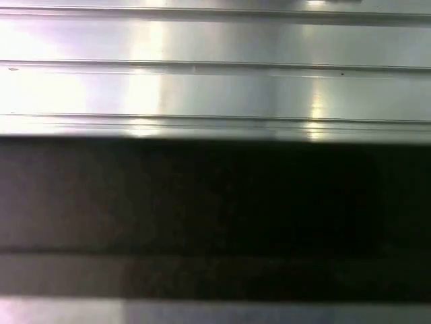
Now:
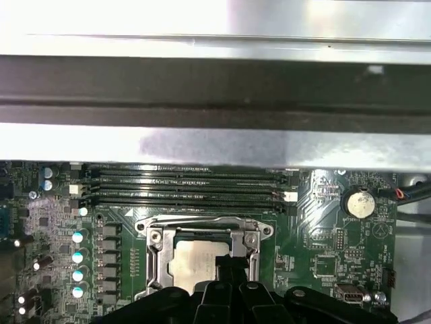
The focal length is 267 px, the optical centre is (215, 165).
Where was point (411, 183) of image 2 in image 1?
out of view
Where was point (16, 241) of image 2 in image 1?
out of view
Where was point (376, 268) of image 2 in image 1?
out of view
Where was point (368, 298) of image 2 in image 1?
out of view
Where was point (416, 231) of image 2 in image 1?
out of view
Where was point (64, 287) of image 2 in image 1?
out of view
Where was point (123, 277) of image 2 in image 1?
out of view
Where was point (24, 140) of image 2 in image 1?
out of view
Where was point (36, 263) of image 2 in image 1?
out of view
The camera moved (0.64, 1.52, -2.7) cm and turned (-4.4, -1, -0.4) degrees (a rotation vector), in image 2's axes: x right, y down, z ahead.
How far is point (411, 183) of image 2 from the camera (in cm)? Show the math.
Same point in image 1: out of view, so can't triangulate
Estimated depth ~ 20.9 cm
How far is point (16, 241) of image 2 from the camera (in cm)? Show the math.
Same point in image 1: out of view, so can't triangulate
Estimated depth ~ 19.2 cm
